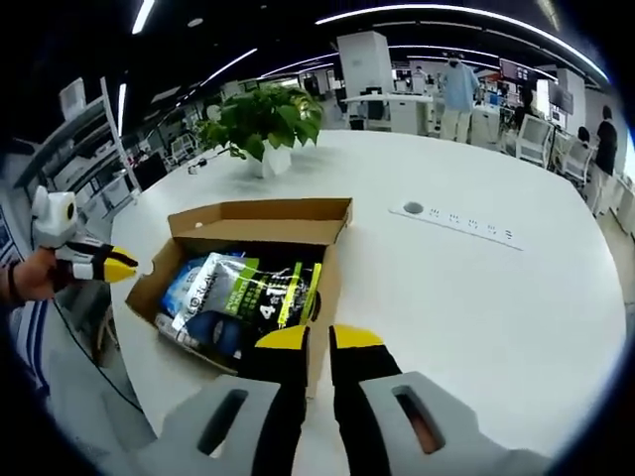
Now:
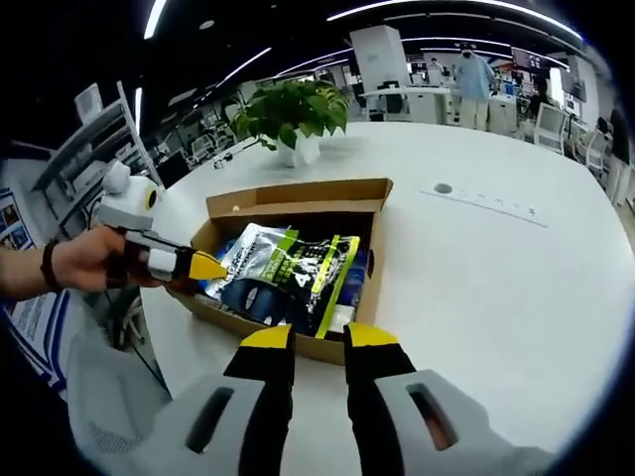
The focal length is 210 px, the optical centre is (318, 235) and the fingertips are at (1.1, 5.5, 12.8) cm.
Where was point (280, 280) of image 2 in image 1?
[245, 312]
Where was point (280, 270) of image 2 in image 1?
[244, 302]
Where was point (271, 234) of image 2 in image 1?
[232, 263]
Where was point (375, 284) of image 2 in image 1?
[326, 318]
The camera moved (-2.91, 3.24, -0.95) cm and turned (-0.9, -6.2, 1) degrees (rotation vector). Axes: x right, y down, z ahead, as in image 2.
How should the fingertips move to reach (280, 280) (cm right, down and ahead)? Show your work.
In image 1: (245, 312)
Lens distortion: too large to triangulate
Depth by eye ≈ 21.2 cm
Right of the camera ≈ -4.0 cm
Down from the camera ≈ 4.7 cm
Offset = (right, down, depth) - fingertips = (-4.0, 4.7, 21.2) - (1.1, 5.5, 12.8) = (-5.1, -0.8, 8.4) cm
Is that point where the fingertips would close? no
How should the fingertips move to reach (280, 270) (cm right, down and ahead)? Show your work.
In image 1: (244, 302)
Lens distortion: too large to triangulate
Depth by eye ≈ 22.1 cm
Right of the camera ≈ -4.1 cm
Down from the camera ≈ 3.8 cm
Offset = (right, down, depth) - fingertips = (-4.1, 3.8, 22.1) - (1.1, 5.5, 12.8) = (-5.2, -1.7, 9.3) cm
Is that point where the fingertips would close? no
